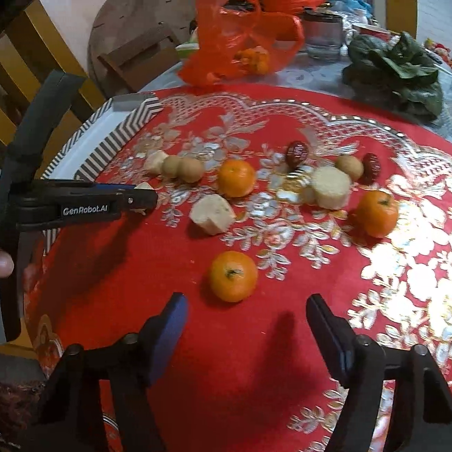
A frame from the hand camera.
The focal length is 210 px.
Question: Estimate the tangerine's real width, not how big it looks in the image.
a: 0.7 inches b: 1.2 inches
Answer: b

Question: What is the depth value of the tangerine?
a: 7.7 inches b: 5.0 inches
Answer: b

